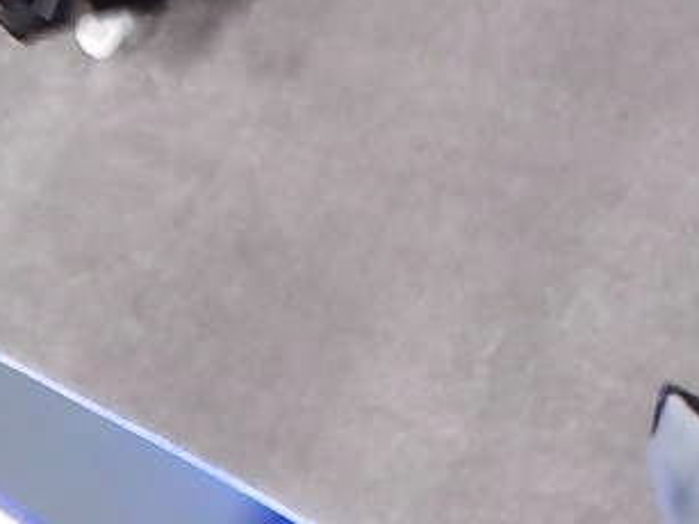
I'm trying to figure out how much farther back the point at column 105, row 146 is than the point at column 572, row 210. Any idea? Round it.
0.10 m
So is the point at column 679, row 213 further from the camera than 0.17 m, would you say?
yes
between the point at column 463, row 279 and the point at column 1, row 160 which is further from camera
the point at column 1, row 160
